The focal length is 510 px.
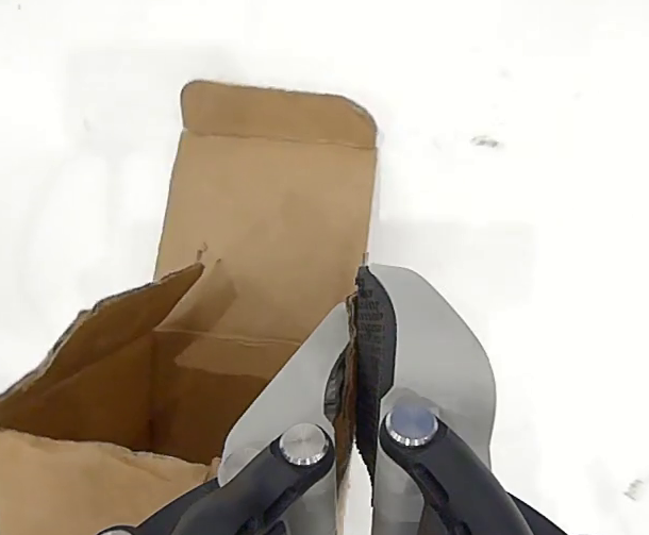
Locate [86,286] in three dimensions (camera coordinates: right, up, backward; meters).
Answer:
(-0.103, -0.010, -0.224)

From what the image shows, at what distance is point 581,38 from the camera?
7.95 inches

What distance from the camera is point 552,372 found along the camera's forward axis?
0.679 feet

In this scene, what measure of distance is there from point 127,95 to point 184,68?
2.6 cm

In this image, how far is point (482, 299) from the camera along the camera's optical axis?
0.686ft

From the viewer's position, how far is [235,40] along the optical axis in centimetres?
21.5

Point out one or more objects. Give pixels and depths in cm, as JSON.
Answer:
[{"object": "carton", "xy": [265, 219], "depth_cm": 18.9}]

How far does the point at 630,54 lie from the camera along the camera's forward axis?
0.657ft

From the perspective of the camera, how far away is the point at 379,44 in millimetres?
210

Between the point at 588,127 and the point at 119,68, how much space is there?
0.191 m

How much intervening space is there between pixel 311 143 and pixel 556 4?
0.375 feet

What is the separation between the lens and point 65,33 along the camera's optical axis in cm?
22.1

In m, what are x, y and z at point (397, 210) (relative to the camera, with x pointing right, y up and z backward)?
(0.025, 0.021, -0.211)

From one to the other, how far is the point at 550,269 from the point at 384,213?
0.073 meters

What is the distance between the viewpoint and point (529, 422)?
208 mm
